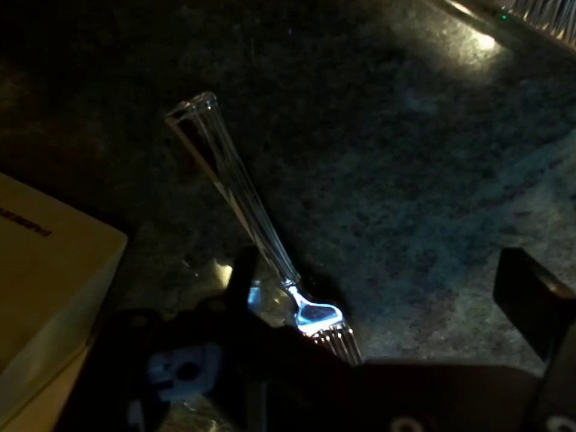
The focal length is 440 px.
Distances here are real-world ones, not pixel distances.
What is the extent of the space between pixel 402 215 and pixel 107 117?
0.166 m

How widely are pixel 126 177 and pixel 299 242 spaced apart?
10.2 centimetres

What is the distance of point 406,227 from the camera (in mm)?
243

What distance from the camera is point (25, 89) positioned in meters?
0.230

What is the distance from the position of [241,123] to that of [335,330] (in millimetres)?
134

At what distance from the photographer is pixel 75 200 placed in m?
0.253

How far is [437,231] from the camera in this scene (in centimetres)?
24.2

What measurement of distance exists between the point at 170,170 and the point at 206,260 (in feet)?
0.188

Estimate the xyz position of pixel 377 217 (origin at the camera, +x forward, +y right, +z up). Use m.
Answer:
(0.242, 0.049, -0.001)

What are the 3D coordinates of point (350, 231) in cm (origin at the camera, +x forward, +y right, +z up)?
(24.7, 3.5, -0.9)

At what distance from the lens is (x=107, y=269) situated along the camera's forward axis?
9.16 inches

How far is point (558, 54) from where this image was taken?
204mm

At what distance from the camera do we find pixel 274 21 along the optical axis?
0.683ft

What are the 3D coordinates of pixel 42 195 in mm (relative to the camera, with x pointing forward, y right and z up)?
(241, -134, 11)

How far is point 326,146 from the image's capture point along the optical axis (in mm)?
229

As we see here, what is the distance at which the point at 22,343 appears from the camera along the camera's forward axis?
0.165 m

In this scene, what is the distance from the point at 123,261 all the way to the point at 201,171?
3.04 inches

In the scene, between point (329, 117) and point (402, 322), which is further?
point (402, 322)

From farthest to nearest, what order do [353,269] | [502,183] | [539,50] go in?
[353,269] → [502,183] → [539,50]

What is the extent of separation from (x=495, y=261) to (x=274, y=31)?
6.74 inches

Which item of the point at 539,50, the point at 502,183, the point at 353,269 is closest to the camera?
the point at 539,50

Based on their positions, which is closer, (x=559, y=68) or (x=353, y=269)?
(x=559, y=68)

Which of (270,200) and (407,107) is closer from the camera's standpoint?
(407,107)
